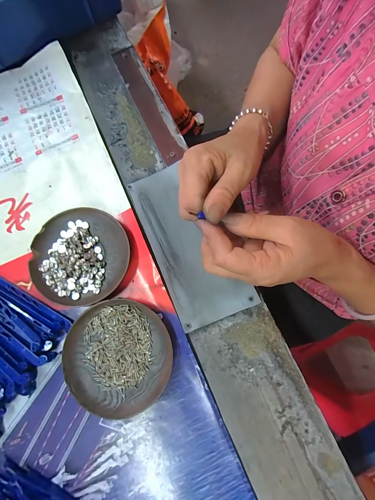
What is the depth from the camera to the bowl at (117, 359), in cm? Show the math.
Edge pixels: (117, 298), (117, 419)
True span across the view ≈ 13.4 cm
Span in the image = 419 - 298 = 121 px
Focal length ≈ 230 px
Depth = focal length · true span / span in the image = 230 · 13.4 / 121 = 25.5 cm
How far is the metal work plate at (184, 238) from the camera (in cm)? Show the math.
Edge pixels: (162, 170), (225, 318)
True span across the view ≈ 19.5 cm
Span in the image = √((225 - 162)² + (318 - 170)²) = 161 px
Depth = focal length · true span / span in the image = 230 · 19.5 / 161 = 27.9 cm
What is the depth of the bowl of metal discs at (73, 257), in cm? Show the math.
Edge pixels: (29, 260), (129, 260)
True span across the view ≈ 11.9 cm
Span in the image = 129 - 29 = 100 px
Depth = focal length · true span / span in the image = 230 · 11.9 / 100 = 27.4 cm
